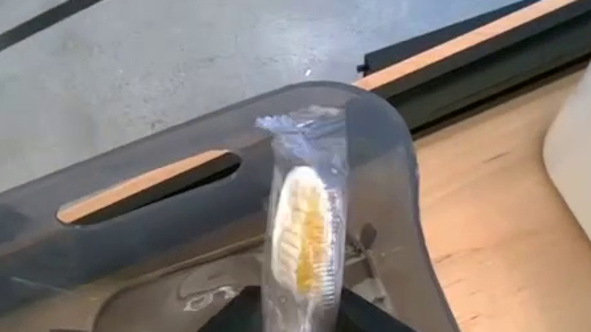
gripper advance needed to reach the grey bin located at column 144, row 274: 6.8 cm
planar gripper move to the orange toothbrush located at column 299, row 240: 0.1 cm right, then 1.7 cm up
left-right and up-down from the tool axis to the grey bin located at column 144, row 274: 5.7 cm left, then 2.4 cm down
